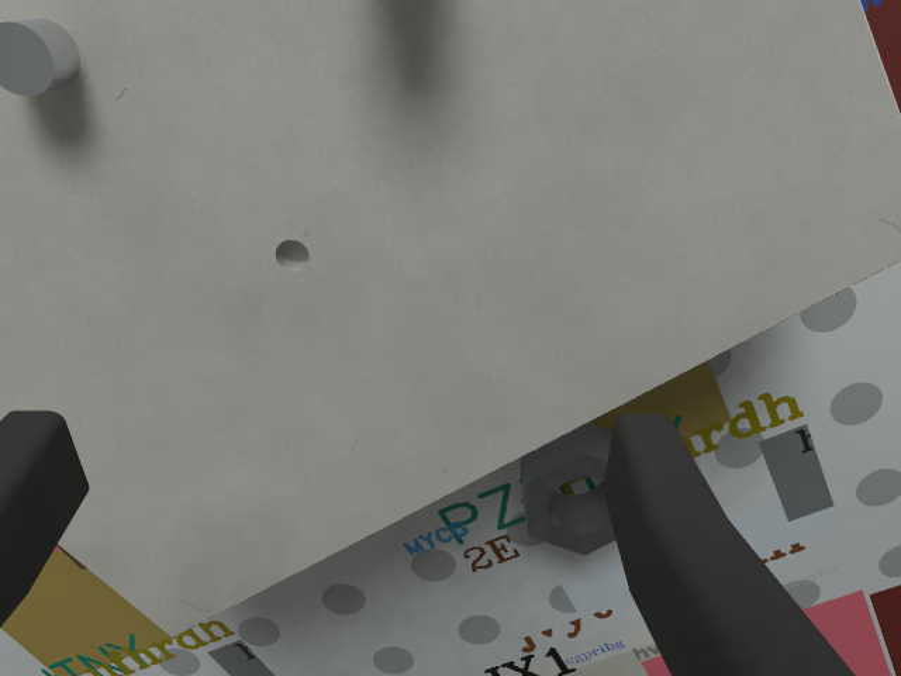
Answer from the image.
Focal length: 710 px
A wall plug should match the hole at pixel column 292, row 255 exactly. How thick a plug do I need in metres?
about 0.007 m
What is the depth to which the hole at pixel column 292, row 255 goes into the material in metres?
about 0.005 m
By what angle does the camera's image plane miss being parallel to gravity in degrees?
about 62°
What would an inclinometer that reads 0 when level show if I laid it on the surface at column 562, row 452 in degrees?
about 90°
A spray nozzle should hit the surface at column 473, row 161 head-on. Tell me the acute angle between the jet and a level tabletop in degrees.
about 90°
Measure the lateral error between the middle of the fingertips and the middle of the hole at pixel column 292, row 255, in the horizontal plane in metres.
about 0.019 m
